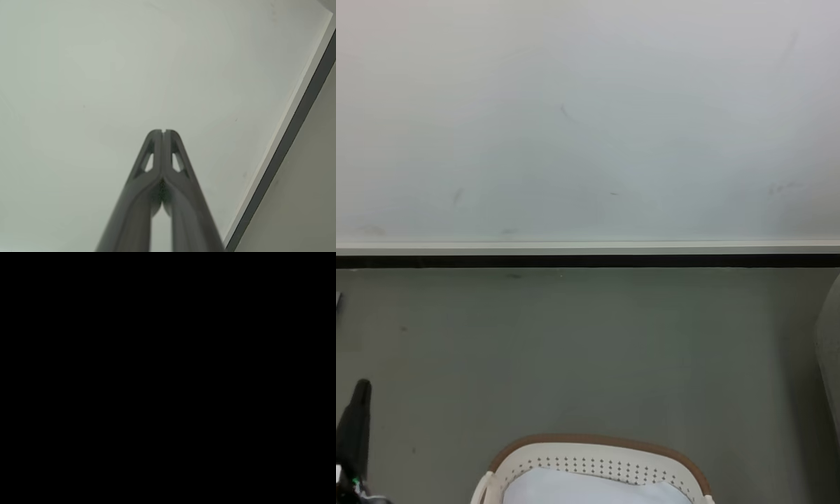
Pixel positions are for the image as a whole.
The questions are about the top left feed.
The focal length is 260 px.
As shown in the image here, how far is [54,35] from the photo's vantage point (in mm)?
567

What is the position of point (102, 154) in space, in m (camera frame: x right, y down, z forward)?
(-0.188, 0.079, 0.749)

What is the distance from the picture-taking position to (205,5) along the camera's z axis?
56.1 cm

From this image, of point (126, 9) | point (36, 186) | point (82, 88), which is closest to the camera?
point (126, 9)

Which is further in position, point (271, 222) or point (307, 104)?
point (271, 222)

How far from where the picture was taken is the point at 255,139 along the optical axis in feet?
2.50

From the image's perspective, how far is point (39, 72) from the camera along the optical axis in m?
0.61

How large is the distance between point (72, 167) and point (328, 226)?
0.69m

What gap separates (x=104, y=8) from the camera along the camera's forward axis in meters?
0.55

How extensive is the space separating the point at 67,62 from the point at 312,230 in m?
0.73

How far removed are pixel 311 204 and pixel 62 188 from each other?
707 millimetres

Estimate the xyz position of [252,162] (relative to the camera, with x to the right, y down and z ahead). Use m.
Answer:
(0.257, 0.110, 0.808)

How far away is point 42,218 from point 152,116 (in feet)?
1.74

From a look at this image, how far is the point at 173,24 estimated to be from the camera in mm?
576

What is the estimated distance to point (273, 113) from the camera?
2.369ft

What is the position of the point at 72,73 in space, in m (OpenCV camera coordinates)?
(-0.227, -0.125, 0.618)

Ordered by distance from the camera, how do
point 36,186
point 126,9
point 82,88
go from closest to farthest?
point 126,9
point 82,88
point 36,186

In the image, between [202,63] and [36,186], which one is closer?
[202,63]

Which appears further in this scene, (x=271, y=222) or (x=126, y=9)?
(x=271, y=222)

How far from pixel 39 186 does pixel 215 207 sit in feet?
1.87

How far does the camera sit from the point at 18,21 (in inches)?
21.52

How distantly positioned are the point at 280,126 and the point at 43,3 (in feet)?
2.16

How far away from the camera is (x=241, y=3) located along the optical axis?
564 mm
